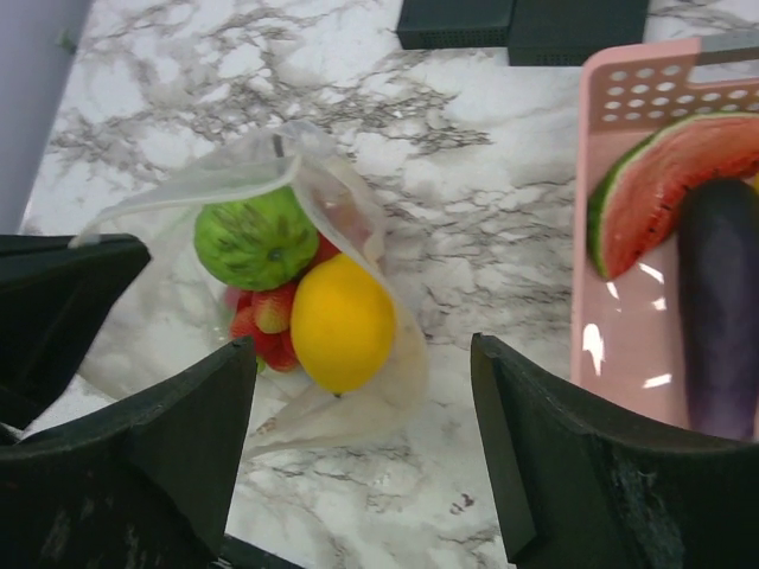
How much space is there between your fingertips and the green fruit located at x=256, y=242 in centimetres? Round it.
14 cm
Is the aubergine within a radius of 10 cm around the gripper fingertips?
No
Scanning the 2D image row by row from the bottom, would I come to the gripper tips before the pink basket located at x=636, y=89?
Yes
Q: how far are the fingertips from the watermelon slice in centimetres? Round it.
25 cm
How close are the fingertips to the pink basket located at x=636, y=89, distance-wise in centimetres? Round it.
28 cm
